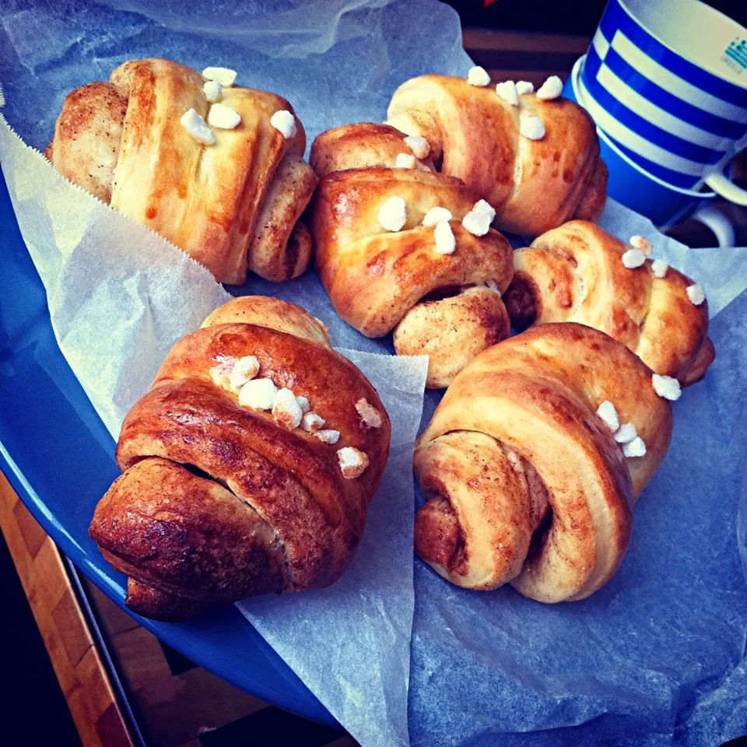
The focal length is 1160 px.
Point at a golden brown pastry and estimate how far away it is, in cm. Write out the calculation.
Pixel: (243, 464)
Endpoints: (148, 616), (325, 331)
Size in the image = sqrt((325 - 148)^2 + (616 - 331)^2) = 335 px
True size: about 10.3 cm
Depth = focal length * true size / size in the image = 1160 * 10.3 / 335 = 35.7 cm
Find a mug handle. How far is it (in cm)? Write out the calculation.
Pixel: (716, 224)
Endpoints: (700, 208), (734, 244)
Size in the image = sqrt((734 - 700)^2 + (244 - 208)^2) = 50 px
True size: about 2.3 cm
Depth = focal length * true size / size in the image = 1160 * 2.3 / 50 = 53.4 cm
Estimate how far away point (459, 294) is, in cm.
45.1
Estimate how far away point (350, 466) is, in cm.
36.7
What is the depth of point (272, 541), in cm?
35.5
